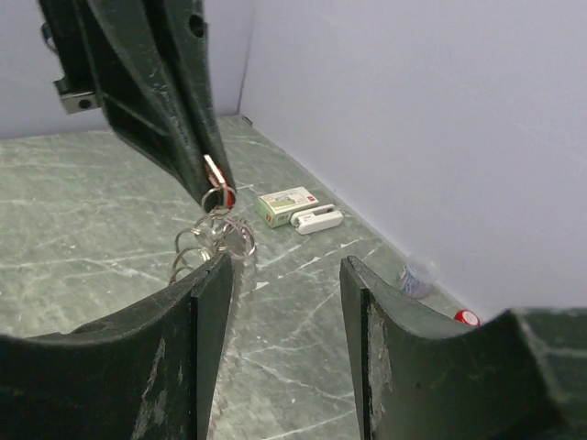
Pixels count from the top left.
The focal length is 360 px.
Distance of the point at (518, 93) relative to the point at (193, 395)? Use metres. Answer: 0.590
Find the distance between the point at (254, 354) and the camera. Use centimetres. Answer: 47.0
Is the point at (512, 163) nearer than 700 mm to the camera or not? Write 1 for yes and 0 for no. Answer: 1
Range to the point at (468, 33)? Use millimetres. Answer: 539
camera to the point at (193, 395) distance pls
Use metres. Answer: 0.082
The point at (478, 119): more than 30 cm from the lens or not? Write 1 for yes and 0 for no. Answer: 1
